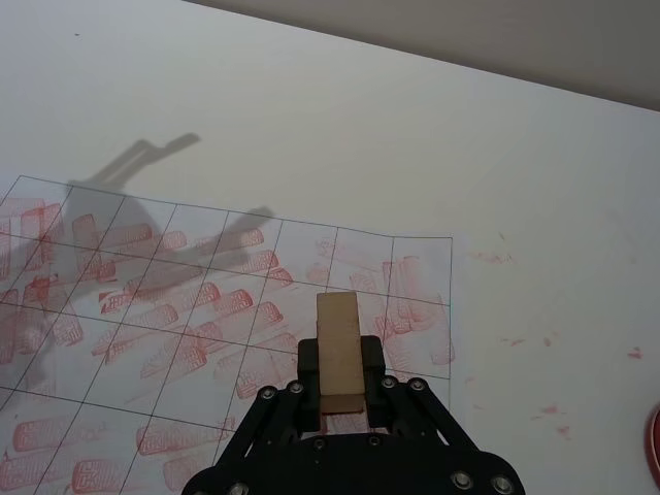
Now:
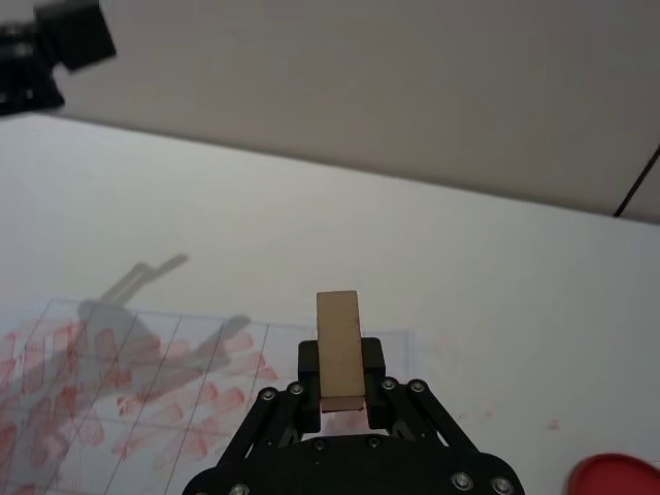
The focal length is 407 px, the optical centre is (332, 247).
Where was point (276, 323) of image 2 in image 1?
[293, 218]
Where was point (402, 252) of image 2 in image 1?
[448, 146]
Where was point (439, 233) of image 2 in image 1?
[494, 128]
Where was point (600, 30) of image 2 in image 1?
out of view
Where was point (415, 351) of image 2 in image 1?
[460, 260]
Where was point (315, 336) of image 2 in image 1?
[339, 236]
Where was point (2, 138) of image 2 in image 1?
out of view
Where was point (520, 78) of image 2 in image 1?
out of view
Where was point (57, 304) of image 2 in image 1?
[26, 182]
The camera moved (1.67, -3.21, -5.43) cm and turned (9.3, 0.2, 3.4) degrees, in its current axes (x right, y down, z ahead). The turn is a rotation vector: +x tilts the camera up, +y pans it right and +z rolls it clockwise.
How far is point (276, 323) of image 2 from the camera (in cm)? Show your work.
Match in image 1: (293, 218)
Lens distortion: small
Corrected for the turn = (293, 218) rotated by (-9.3, -0.2, -3.4) degrees = (292, 287)
Shift in y = 287 - 323 = -36 px
Pixels from centre = 287 - 247 = 40 px
Depth = (focal length * move down - pixels from centre * move ahead) / shift = (407 * (-3.21) - 40 * (-5.43)) / (-36) = (-1306.47 - (-217.2)) / (-36) = -1089.27 / (-36) = 30.3 cm
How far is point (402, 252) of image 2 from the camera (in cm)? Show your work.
Match in image 1: (448, 146)
Lens distortion: small
Corrected for the turn = (448, 146) rotated by (-9.3, -0.2, -3.4) degrees = (439, 208)
Shift in y = 208 - 252 = -44 px
Pixels from centre = 208 - 247 = -39 px
Depth = (focal length * move down - pixels from centre * move ahead) / shift = (407 * (-3.21) - (-39) * (-5.43)) / (-44) = (-1306.47 - 211.77) / (-44) = -1518.24 / (-44) = 34.5 cm
